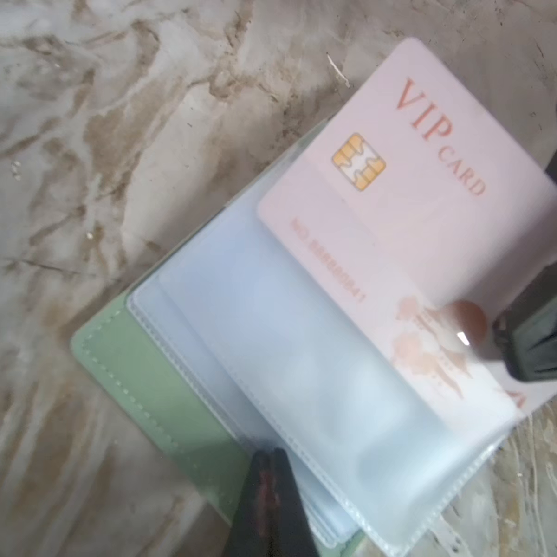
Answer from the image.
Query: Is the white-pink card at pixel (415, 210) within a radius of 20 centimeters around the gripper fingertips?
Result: Yes.
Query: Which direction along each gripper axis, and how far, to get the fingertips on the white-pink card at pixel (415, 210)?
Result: Right by 4.0 centimeters, then up by 6.9 centimeters, then forward by 2.2 centimeters.
